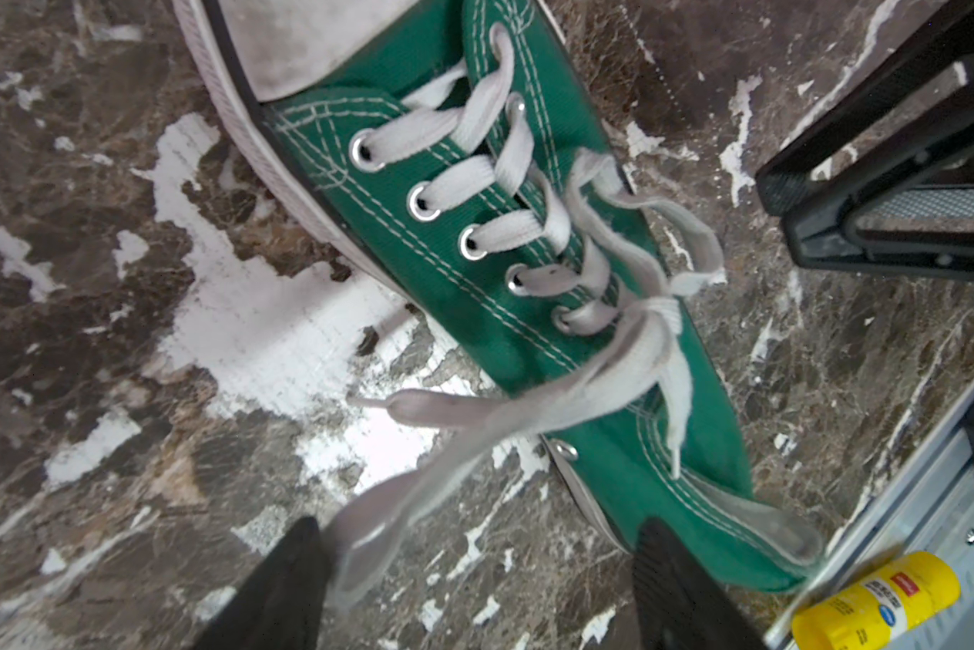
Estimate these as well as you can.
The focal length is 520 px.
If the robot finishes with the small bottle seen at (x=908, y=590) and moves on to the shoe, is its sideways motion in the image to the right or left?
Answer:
left
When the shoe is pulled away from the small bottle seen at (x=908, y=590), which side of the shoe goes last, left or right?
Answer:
right
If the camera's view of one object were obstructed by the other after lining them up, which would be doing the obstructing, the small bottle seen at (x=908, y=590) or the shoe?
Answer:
the shoe
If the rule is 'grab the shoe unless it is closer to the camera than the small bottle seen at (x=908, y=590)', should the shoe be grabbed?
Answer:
no
